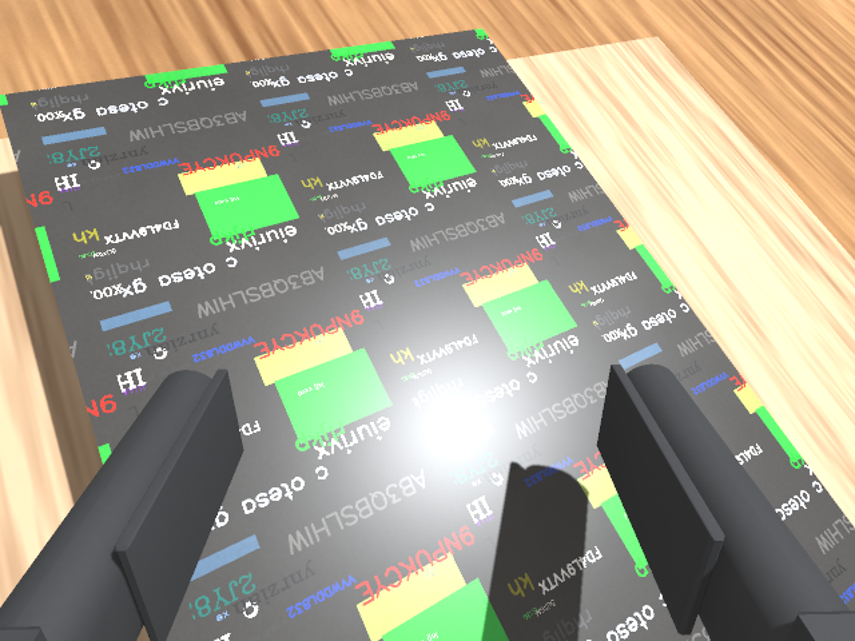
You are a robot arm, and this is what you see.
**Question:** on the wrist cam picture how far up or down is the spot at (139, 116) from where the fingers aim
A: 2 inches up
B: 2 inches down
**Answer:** A

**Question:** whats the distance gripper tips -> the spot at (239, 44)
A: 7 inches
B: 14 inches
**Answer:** A

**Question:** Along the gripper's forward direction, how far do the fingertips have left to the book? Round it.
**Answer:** 1 inch

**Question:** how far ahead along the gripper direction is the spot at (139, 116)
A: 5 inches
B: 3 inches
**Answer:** B

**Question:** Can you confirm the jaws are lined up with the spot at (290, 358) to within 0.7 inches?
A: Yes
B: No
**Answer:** B

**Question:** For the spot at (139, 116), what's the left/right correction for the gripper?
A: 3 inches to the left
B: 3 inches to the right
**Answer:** A

